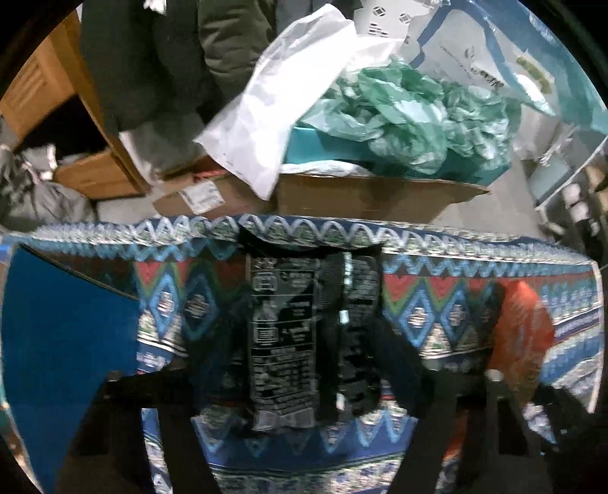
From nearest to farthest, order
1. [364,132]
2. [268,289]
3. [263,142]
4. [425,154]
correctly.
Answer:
1. [268,289]
2. [425,154]
3. [364,132]
4. [263,142]

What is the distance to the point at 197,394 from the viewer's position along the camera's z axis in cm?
6.1

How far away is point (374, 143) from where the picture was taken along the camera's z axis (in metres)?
0.192

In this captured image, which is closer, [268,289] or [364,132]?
[268,289]

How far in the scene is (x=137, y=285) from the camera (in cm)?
13.8

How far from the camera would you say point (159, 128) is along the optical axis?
1.255 ft

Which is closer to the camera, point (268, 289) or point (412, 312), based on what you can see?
point (268, 289)

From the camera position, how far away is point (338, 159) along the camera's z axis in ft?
0.749

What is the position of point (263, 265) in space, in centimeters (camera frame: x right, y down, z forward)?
(-1.7, 0.4, 10.0)

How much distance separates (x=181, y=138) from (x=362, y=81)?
1.508 ft

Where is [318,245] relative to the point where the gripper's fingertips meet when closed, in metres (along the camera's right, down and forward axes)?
(0.010, -0.041, 0.011)

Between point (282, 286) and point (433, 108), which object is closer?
point (282, 286)

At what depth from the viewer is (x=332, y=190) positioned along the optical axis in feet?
0.920

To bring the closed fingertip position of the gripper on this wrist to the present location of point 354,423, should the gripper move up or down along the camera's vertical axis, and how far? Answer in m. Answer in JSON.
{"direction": "down", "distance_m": 0.073}

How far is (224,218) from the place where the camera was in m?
0.144

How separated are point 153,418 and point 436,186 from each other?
390 millimetres

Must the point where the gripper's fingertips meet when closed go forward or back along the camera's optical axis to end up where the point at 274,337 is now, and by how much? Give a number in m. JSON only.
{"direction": "back", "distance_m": 0.033}

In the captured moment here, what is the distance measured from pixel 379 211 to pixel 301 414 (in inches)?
11.92

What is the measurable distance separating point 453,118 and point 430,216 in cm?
20.1

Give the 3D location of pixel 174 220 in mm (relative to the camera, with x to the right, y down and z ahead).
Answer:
(-94, -26, 152)

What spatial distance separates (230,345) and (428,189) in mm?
306

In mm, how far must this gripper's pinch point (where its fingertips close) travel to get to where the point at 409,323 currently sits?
73

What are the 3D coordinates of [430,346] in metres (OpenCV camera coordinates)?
(0.090, 0.064, 0.138)

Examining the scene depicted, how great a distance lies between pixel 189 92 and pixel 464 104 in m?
0.352

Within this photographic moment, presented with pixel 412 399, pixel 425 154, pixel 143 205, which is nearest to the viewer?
pixel 412 399

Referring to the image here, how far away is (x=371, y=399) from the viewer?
107 mm

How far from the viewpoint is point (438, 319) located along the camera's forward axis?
0.142 meters
